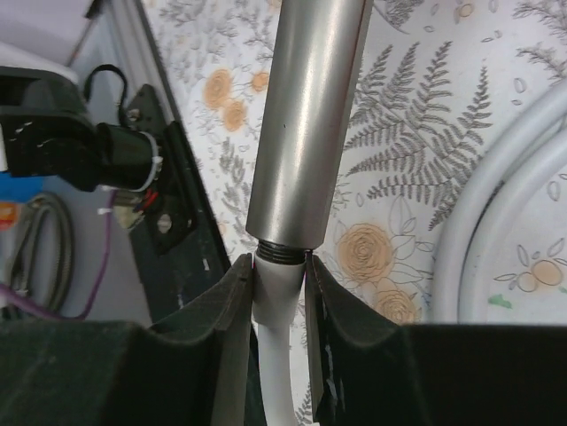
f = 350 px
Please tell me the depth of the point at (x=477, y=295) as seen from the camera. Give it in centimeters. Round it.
18 centimeters from the camera.

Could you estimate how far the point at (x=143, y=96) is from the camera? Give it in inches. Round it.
16 inches.

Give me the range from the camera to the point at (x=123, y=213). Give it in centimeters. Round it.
42 centimeters or so.

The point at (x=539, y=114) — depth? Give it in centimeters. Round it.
Depth: 17 centimeters.

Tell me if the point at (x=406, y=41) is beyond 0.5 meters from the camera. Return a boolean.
False

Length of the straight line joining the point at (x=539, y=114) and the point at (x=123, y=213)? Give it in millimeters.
That's roughly 412 millimeters.

